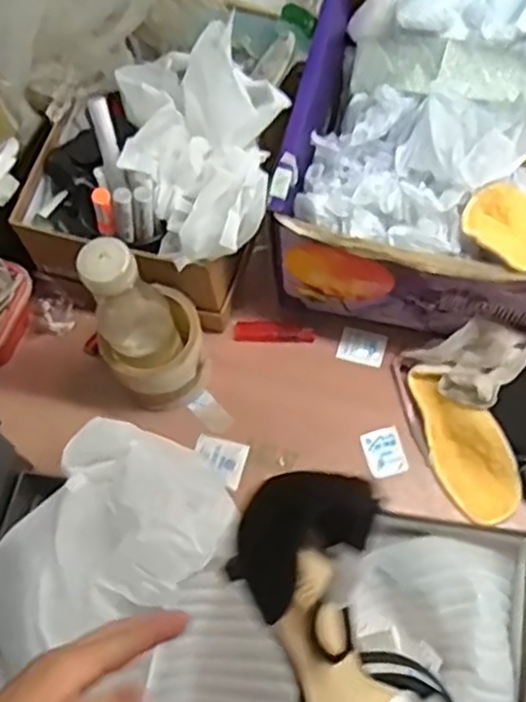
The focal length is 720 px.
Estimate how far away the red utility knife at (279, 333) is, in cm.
71.2
